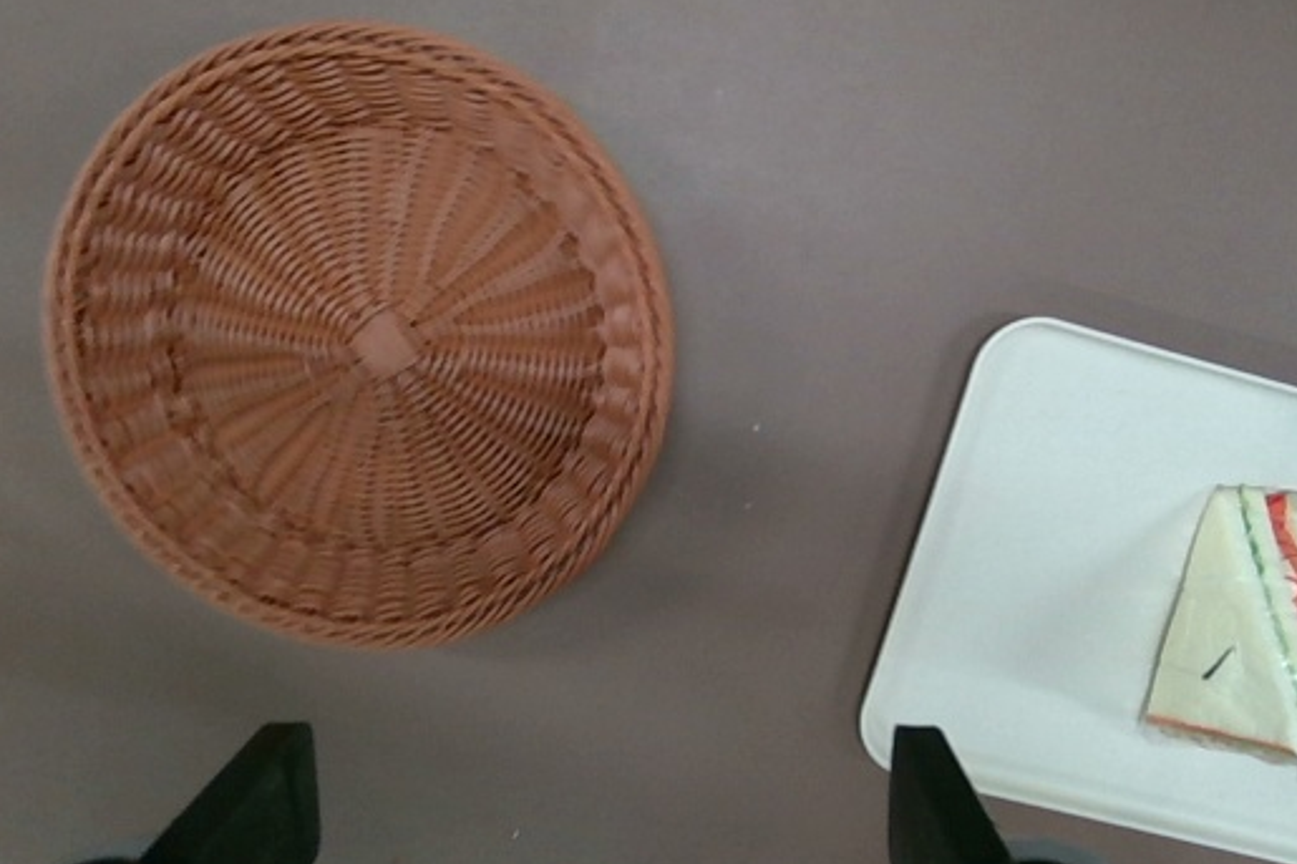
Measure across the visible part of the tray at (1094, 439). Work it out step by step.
True size ≈ 26.8 cm
Opposite edges: (1156, 833), (1281, 384)
Apparent size = √((1281 − 1156)² + (833 − 384)²) = 466 px
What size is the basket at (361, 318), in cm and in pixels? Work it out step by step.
True size ≈ 29.0 cm
Opposite edges: (46, 335), (671, 335)
Apparent size = 671 − 46 = 625 px
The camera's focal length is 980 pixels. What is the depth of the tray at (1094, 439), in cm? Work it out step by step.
Depth = focal length × true size ÷ apparent size = 980 × 26.8 ÷ 466 = 56.4 cm
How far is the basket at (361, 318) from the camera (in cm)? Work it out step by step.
Depth = focal length × true size ÷ apparent size = 980 × 29.0 ÷ 625 = 45.5 cm
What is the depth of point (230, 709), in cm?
54.4
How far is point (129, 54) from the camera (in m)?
0.48
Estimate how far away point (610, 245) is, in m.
0.47
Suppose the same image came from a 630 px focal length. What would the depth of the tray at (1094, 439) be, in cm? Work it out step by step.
Depth = focal length × true size ÷ apparent size = 630 × 26.8 ÷ 466 = 36.2 cm
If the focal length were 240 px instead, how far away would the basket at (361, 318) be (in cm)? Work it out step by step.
Depth = focal length × true size ÷ apparent size = 240 × 29.0 ÷ 625 = 11.1 cm
